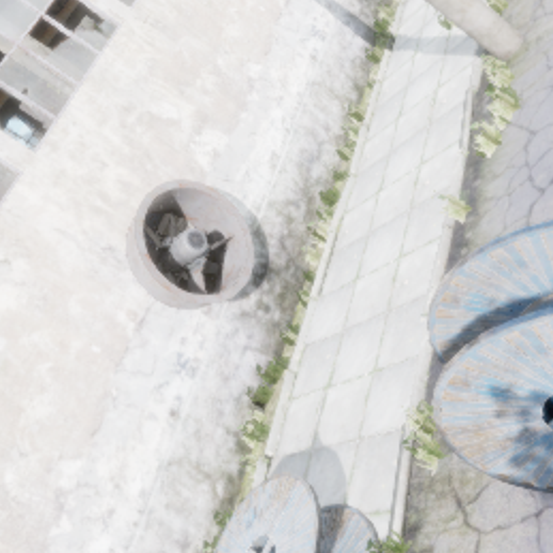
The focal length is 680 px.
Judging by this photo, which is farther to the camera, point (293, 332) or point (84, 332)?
point (293, 332)

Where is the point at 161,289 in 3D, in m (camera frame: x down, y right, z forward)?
(0.20, -1.89, 10.83)

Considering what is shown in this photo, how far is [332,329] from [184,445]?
9.66 feet

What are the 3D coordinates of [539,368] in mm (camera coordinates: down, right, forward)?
(606, 1728, 4874)

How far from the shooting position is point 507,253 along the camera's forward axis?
529 centimetres

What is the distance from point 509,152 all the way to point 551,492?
5.34m

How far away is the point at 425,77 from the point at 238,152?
3.92 meters

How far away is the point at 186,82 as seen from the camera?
13168 millimetres

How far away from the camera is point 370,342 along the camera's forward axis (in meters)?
10.1

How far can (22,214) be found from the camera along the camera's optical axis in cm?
1027

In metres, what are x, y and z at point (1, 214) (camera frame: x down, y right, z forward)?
(-0.96, -4.27, 10.07)

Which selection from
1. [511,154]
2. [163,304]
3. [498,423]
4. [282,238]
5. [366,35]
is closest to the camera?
[498,423]

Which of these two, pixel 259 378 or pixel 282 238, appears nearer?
pixel 259 378

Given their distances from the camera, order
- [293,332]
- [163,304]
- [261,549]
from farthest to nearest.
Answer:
[293,332], [163,304], [261,549]

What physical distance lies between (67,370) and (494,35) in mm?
8365

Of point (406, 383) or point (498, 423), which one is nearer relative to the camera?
point (498, 423)

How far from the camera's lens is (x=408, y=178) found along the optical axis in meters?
11.9

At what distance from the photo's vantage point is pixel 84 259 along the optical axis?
1063 cm

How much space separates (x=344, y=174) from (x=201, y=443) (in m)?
6.24

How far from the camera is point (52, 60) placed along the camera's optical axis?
1502cm

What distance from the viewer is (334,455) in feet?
30.5

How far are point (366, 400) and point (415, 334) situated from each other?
3.58 feet

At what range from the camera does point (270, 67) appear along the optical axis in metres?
14.7
